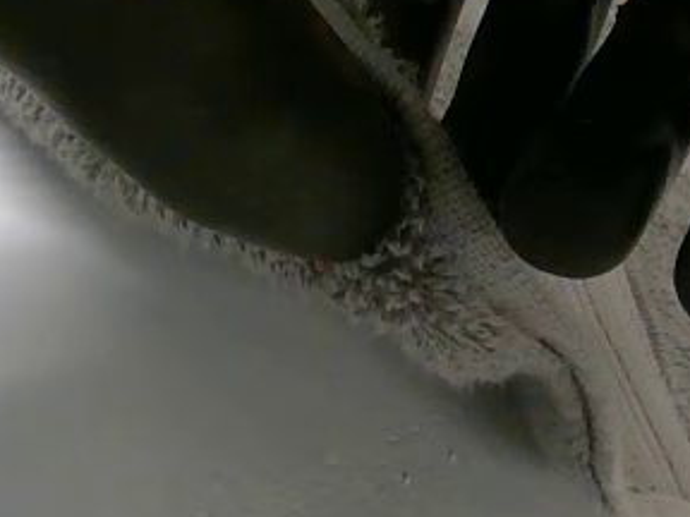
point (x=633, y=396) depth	0.197 m.
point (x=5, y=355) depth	0.147 m.
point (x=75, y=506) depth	0.136 m.
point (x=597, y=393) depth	0.188 m.
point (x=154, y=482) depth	0.145 m.
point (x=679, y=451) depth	0.202 m.
